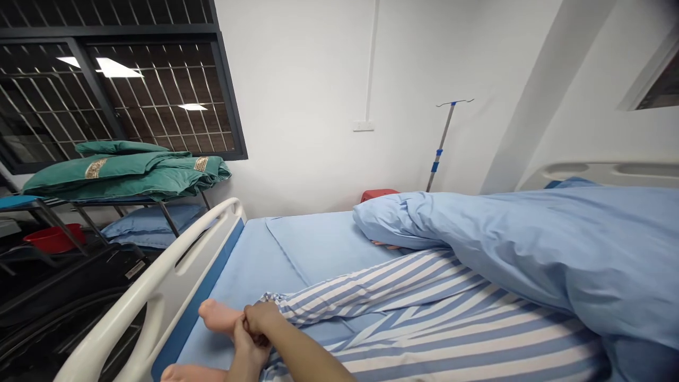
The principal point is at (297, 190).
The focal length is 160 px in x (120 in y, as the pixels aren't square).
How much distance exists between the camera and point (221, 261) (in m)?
0.665

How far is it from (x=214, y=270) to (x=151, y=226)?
955 mm

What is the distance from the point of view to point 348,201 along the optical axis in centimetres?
166.8

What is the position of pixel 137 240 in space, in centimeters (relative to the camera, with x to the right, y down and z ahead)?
(-124.5, 51.8, 128.3)

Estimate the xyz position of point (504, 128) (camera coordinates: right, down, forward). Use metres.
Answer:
(1.347, -0.533, 1.068)

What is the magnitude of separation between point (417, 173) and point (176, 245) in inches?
70.31

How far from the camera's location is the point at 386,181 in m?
1.623

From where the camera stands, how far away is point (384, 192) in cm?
141.8

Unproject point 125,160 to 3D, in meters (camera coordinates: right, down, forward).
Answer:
(-0.933, -0.217, 0.893)

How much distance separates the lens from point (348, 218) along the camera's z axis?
1028 millimetres

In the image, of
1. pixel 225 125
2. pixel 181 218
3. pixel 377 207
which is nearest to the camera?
pixel 377 207

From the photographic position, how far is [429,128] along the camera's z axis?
1.253 metres

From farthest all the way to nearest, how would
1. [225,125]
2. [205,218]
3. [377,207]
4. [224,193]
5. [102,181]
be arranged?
[225,125], [224,193], [102,181], [377,207], [205,218]

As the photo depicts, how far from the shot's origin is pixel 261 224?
1.002m

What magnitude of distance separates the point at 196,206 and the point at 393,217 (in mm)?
1511

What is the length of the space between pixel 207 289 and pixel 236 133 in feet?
4.125

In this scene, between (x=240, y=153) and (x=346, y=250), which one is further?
(x=240, y=153)

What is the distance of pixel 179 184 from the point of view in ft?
2.945

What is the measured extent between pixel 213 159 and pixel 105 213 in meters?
1.250

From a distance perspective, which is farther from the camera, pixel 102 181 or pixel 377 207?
pixel 102 181

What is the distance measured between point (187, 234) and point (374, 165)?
162.7 centimetres

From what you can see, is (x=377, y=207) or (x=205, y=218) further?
(x=377, y=207)

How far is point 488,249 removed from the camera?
1.318ft
